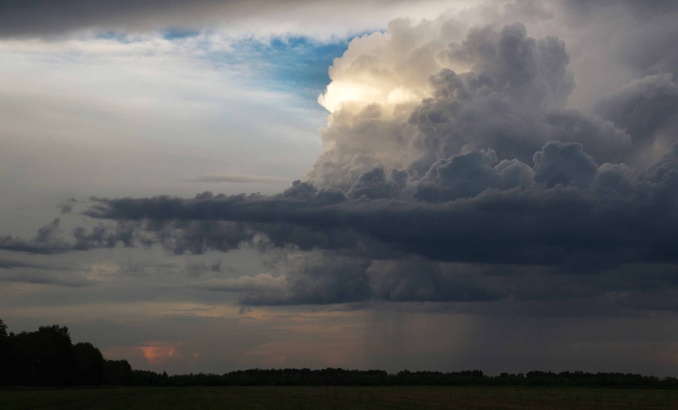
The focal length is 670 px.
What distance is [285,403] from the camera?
73438 mm

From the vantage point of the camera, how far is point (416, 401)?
77188 mm

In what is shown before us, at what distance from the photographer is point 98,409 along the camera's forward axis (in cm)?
6462

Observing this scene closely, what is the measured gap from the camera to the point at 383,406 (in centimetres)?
6812

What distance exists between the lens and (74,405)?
69688 mm

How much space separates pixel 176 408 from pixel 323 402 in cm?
1772

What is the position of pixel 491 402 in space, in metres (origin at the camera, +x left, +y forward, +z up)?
(-17.87, 77.94, -23.09)

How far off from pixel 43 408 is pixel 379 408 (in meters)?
32.1

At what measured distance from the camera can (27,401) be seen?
7775cm

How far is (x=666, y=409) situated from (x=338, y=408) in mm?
33713

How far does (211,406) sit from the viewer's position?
2662 inches

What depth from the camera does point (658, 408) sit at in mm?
69750

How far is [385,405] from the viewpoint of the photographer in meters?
70.8

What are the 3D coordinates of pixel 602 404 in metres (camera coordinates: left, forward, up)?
(-30.85, 78.00, -23.38)

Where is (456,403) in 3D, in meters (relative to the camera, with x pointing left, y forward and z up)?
(-13.01, 73.62, -21.94)
